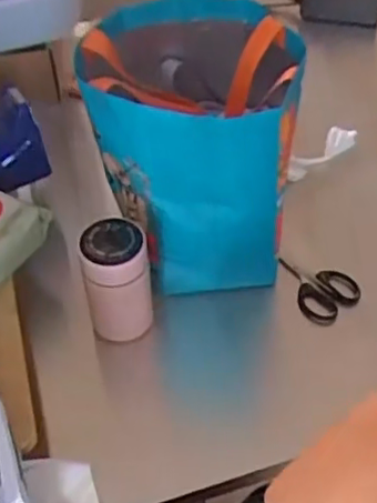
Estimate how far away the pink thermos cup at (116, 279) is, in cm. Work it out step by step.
Edges: (108, 217), (125, 342)
Real span ≈ 12.5 cm
Span in the image = √((125 − 108)² + (342 − 217)²) = 126 px
Focal length ≈ 700 px
Distance = focal length × real span / span in the image = 700 × 12.5 / 126 = 69.4 cm
